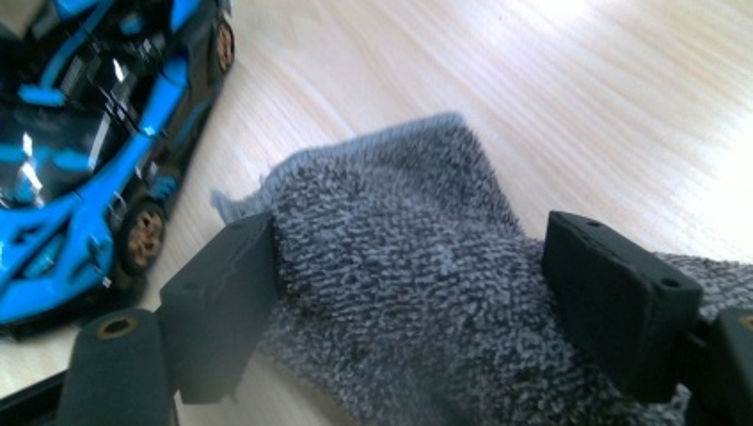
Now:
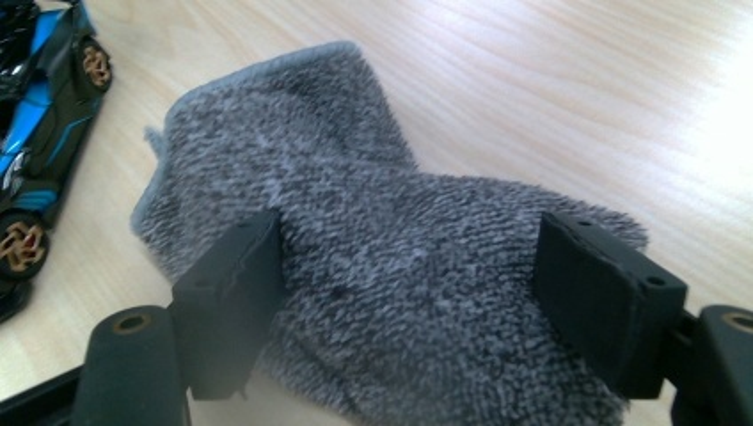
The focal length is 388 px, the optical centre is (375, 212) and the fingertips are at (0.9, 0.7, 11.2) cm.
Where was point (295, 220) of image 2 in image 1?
[480, 290]
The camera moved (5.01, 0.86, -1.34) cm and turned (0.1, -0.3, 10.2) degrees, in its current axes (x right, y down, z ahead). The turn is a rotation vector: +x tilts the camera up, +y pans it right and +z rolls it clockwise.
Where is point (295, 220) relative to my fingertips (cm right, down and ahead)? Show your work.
Match in image 1: (480, 290)
Lens distortion: small
Corrected for the turn = (480, 290) rotated by (-0.1, 0.3, -10.2) degrees = (494, 271)
Shift in x = 494 - 295 = 199 px
Pixels from centre = 494 - 375 = 119 px
Depth = (focal length * move right - pixels from centre * move ahead) / shift = (388 * 5.01 - 119 * (-1.34)) / 199 = (1943.88 - (-159.46)) / 199 = 2103.34 / 199 = 10.6 cm
Right of the camera = (x - centre x) * depth / focal length = (295 - 375) * 10.6 / 388 = -2.2 cm
Down from the camera = (y - centre y) * depth / focal length = (220 - 212) * 10.6 / 388 = 0.2 cm
From the fingertips = (right, down, depth) - fingertips = (-2.2, 0.2, 10.6) - (0.9, 0.7, 11.2) = (-3.1, -0.5, -0.6) cm
Between the fingers? maybe
